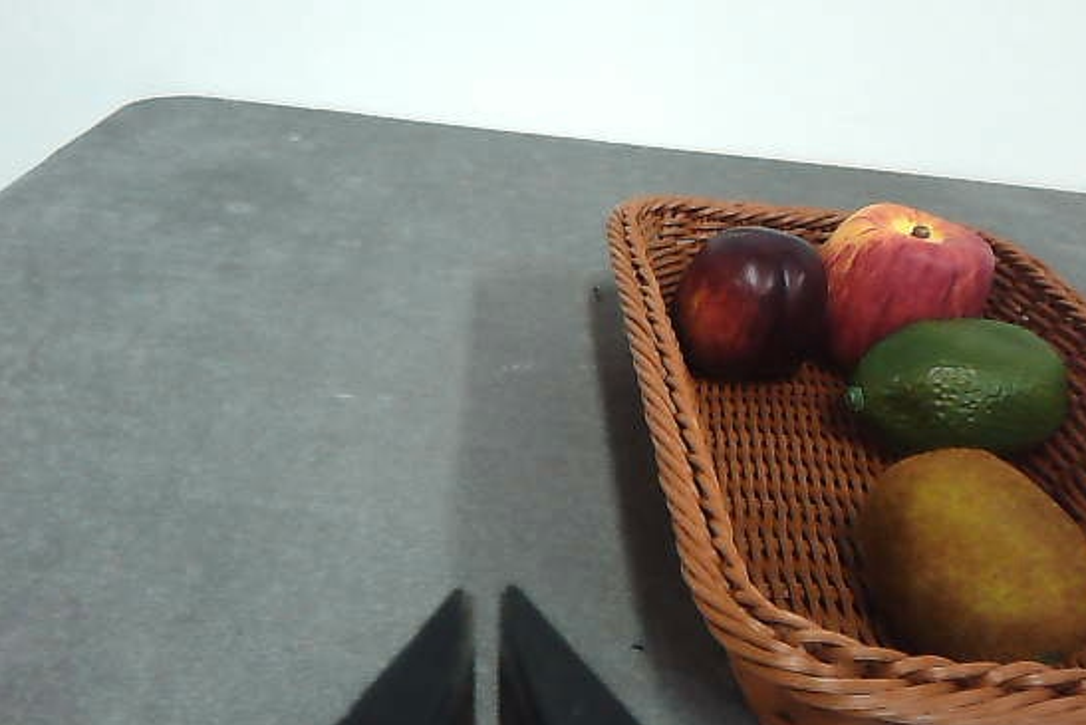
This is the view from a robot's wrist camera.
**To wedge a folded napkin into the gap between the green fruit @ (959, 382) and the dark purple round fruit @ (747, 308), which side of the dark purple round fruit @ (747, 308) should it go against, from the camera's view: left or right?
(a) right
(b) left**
a

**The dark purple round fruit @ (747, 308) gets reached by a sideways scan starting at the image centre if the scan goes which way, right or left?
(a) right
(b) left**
a

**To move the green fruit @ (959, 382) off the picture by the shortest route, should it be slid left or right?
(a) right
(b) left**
a

